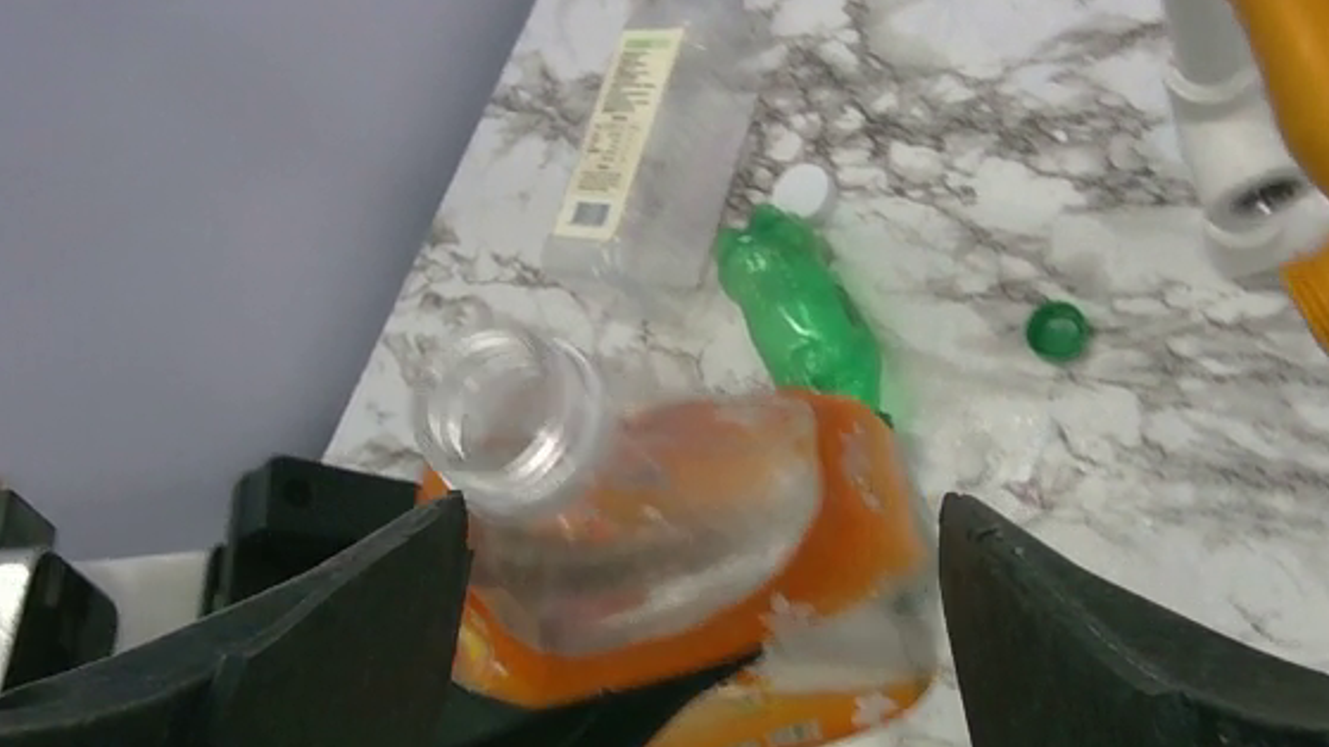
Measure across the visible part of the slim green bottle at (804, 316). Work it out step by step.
Physical size ≈ 5.8 cm
Edge pixels: (753, 344), (848, 294)
Apparent size = √((848 − 753)² + (344 − 294)²) = 107 px
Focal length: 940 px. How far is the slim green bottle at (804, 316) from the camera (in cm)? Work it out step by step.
Distance = focal length × physical size / apparent size = 940 × 5.8 / 107 = 51.0 cm
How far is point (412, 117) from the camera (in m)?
0.750
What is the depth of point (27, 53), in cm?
54.4
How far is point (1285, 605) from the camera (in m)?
0.405
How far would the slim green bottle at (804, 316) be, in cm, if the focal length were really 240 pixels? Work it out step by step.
Distance = focal length × physical size / apparent size = 240 × 5.8 / 107 = 13.0 cm
